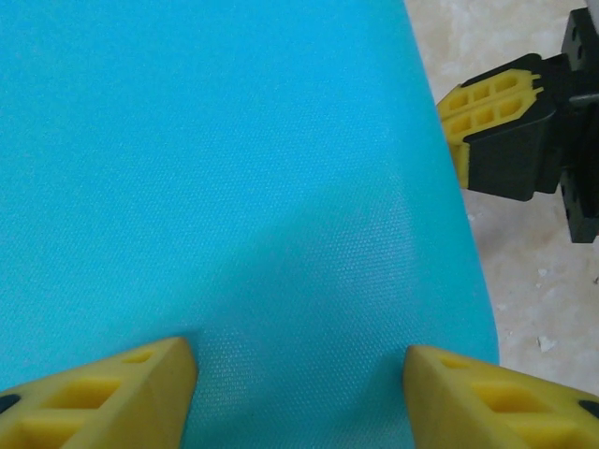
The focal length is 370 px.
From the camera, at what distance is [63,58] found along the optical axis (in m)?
0.13

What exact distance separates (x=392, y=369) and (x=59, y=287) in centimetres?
9.8

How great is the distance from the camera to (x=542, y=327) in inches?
11.59

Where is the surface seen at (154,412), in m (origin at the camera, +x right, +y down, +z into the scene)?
(-0.028, 0.037, 0.073)

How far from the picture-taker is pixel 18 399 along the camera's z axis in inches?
2.46

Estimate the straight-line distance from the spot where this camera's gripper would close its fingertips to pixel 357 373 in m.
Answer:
0.02

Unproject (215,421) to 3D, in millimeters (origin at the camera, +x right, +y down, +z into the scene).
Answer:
(-21, 52, 98)

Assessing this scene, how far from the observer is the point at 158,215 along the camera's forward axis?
0.11 m

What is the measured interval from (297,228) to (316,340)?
0.03 m

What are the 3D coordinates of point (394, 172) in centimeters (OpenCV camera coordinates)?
(3.3, -1.8, 12.0)

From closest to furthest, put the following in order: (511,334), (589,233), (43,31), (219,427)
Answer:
(219,427) → (43,31) → (589,233) → (511,334)

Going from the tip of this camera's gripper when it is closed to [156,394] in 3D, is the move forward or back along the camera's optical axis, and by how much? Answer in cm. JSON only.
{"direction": "back", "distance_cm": 2.0}

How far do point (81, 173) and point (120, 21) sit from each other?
5.7cm

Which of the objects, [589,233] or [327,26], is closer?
[327,26]

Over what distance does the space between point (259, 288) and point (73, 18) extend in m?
0.12

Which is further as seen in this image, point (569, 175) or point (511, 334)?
point (511, 334)

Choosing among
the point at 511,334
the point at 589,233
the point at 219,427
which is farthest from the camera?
the point at 511,334

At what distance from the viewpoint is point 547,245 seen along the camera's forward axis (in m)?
0.31

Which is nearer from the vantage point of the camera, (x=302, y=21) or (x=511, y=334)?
(x=302, y=21)

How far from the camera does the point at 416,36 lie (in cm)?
36.4

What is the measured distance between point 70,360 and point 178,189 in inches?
2.22

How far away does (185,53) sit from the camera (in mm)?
128

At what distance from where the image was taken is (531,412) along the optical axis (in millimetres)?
61

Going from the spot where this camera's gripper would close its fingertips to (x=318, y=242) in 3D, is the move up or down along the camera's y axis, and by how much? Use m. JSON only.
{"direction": "up", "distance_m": 0.030}

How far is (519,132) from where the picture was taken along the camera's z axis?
169mm

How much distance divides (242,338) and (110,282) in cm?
4.2

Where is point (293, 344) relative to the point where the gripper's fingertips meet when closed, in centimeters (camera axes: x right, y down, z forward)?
(-0.1, -0.1, 1.2)
